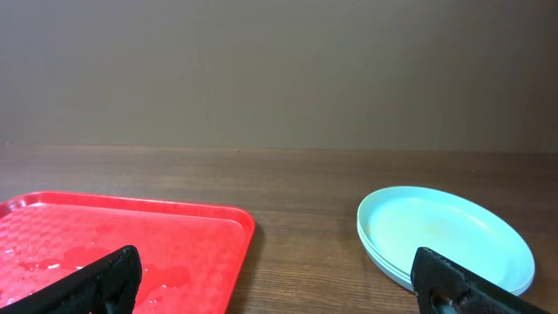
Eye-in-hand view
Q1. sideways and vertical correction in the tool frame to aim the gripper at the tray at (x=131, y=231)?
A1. 20.0cm to the left, 18.2cm down

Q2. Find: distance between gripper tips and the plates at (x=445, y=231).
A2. About 34.6cm

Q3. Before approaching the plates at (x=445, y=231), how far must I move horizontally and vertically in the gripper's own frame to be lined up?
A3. 21.4cm to the right, 16.6cm down

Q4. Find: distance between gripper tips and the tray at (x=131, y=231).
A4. About 35.8cm

